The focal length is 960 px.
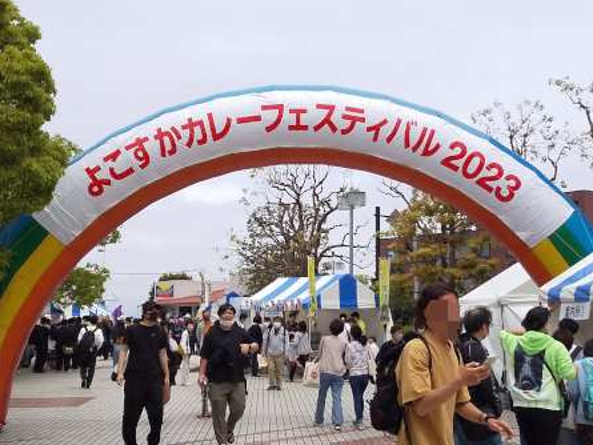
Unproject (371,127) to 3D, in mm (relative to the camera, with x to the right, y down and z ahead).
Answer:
(975, -1241, 12449)

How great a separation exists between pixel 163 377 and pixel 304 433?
313 cm

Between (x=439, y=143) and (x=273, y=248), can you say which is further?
(x=273, y=248)

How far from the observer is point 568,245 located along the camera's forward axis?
12.4 meters

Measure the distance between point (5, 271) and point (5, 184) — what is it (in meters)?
1.44

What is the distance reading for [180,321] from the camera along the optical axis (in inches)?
1560

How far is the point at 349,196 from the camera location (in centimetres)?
2983

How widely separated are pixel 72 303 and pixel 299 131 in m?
20.7

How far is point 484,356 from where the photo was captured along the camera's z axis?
662 cm

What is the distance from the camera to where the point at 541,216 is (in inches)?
488

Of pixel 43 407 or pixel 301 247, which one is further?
pixel 301 247

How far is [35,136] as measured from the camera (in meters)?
11.0

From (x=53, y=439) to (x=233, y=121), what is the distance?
185 inches

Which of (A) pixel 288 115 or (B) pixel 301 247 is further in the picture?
(B) pixel 301 247

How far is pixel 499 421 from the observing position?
5.57 metres

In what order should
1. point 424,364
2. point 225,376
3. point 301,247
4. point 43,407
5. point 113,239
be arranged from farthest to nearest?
point 301,247
point 113,239
point 43,407
point 225,376
point 424,364

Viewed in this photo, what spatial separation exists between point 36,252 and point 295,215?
3266 cm

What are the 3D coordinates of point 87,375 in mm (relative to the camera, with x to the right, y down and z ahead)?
(-4680, 3419, 21517)

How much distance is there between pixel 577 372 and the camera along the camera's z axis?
323 inches

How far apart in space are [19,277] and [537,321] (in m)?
7.00

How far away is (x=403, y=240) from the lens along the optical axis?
116 feet

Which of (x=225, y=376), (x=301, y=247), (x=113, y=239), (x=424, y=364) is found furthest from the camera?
(x=301, y=247)

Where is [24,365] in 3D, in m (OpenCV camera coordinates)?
(-8.23, 4.34, 29.16)
